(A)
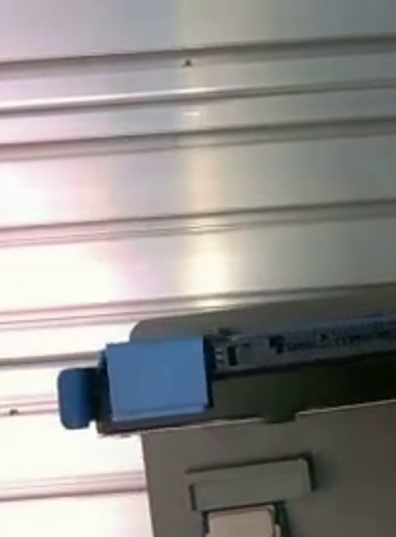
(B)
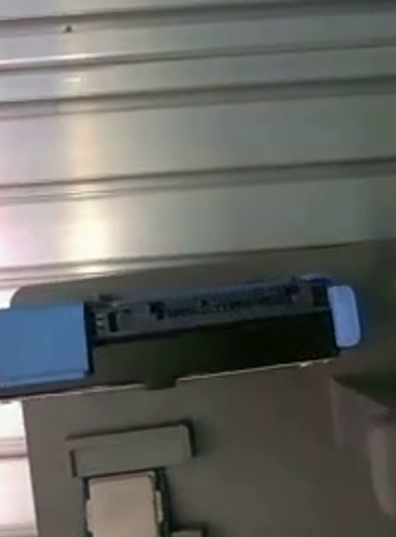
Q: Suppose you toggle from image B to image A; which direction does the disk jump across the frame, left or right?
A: right
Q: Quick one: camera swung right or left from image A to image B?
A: right
